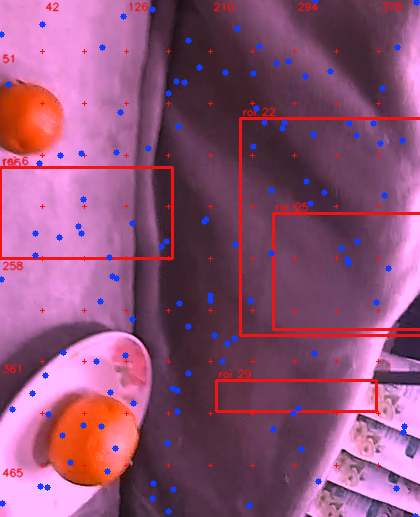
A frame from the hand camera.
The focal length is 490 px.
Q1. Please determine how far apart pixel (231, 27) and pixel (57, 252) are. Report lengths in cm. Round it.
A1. 18 cm.

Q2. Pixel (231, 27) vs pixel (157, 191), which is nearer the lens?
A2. Pixel (231, 27).

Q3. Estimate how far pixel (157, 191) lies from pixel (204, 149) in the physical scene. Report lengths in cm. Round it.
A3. 5 cm.

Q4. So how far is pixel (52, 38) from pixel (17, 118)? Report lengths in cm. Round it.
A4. 6 cm.

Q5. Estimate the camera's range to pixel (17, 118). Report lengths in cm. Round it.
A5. 20 cm.

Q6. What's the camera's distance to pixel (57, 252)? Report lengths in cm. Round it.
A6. 29 cm.

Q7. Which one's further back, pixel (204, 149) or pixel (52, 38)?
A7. Pixel (204, 149).

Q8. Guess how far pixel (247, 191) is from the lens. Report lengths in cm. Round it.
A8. 33 cm.

